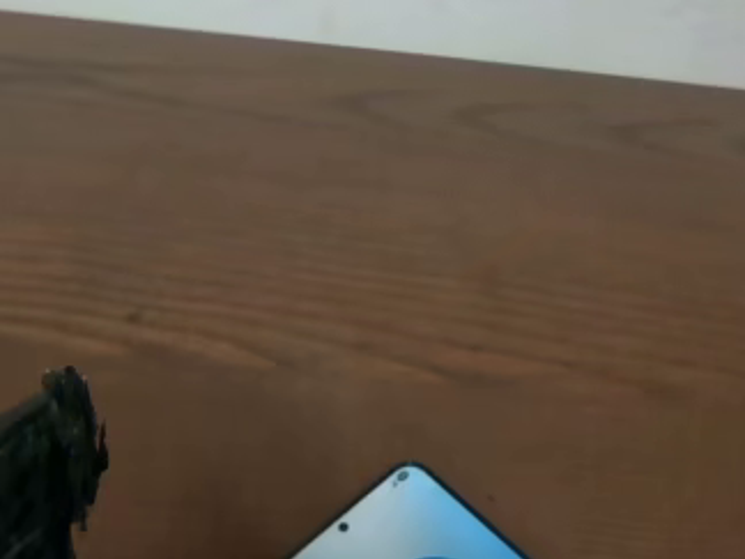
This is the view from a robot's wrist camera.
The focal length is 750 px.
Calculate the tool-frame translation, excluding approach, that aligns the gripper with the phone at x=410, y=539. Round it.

left by 1 cm; down by 15 cm

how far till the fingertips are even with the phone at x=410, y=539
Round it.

10 cm

